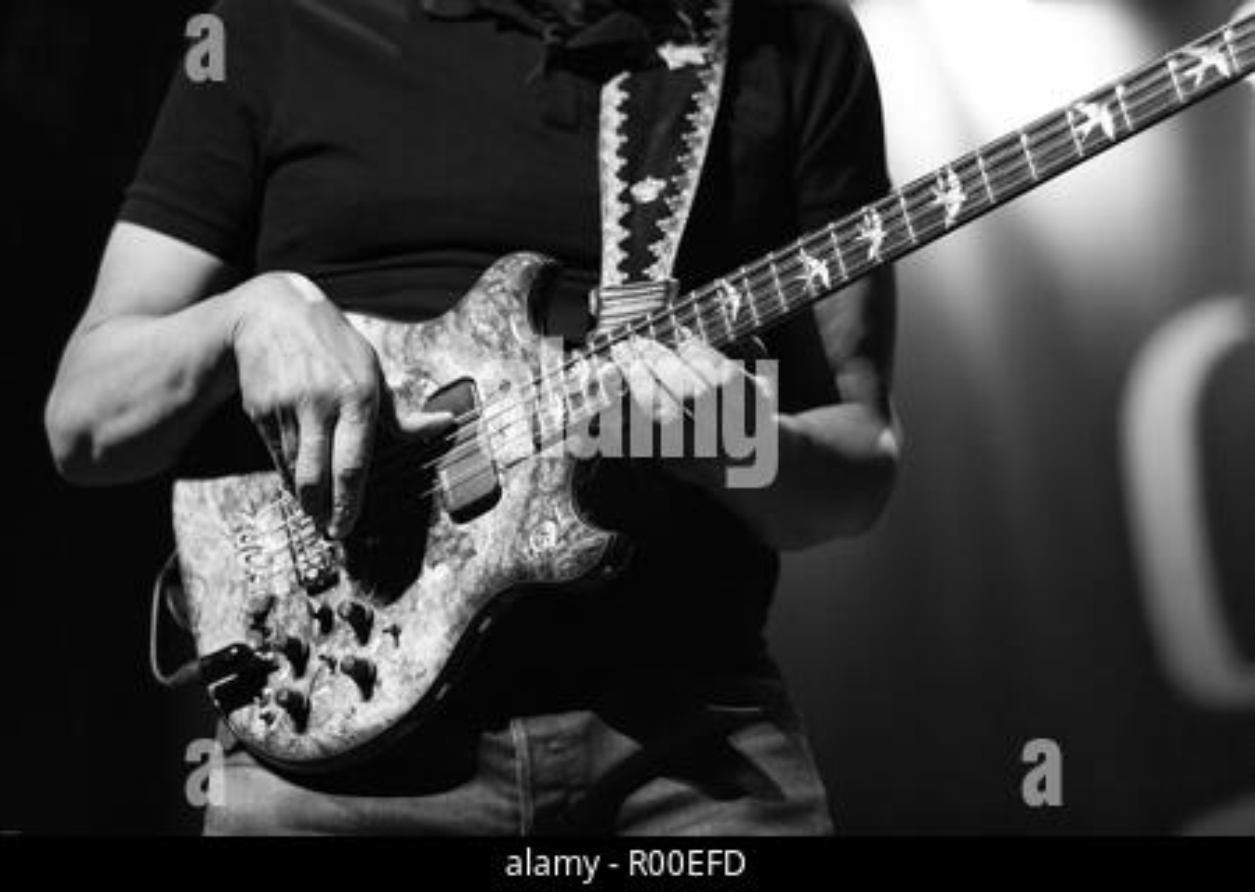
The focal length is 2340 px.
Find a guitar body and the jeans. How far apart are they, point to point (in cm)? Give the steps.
Guitar body: at (430, 550), depth ≈ 160.4 cm
Jeans: at (556, 776), depth ≈ 152.9 cm
Difference across the image ≈ 16.9 cm
Depth difference = 160.4 − 152.9 = 7.5 cm
Distance = √(difference across the image² + depth difference²) = √(16.9² + 7.5²) = 18.5 cm
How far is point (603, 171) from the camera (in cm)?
166.2
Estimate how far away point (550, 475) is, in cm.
158.3
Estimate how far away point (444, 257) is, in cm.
165.1
